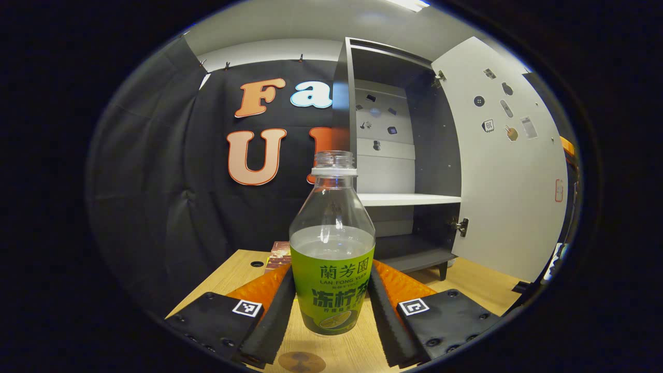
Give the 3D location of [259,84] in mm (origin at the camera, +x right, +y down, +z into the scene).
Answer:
(-402, -671, 695)

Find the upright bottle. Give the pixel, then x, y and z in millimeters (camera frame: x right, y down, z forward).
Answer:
(332, 259), at (1, 48, 92)

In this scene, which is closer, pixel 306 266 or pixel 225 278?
pixel 306 266

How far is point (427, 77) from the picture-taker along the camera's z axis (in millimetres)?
456

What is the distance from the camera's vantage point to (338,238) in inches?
3.87

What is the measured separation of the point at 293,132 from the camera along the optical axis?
0.724 m

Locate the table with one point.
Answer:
(481,282)

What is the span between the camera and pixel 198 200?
0.653 meters

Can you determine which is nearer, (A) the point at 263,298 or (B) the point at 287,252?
(A) the point at 263,298

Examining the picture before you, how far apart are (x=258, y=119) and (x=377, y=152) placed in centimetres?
59.8

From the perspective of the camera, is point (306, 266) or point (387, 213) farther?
point (387, 213)

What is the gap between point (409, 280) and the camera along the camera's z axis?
0.093 m

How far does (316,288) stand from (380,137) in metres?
0.670

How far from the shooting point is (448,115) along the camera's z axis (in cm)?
41.3

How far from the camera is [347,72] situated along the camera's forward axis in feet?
1.092

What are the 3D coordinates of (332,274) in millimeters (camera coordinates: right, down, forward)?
(1, 62, 92)

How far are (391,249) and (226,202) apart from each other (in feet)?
2.547

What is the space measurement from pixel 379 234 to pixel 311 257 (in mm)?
590

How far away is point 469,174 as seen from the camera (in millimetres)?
359
